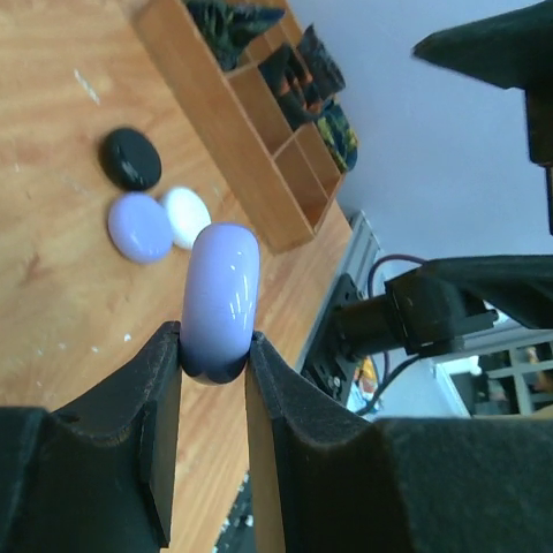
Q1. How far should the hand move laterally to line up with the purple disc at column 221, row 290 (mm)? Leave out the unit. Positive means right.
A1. +3

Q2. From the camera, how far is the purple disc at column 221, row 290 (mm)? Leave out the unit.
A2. 118

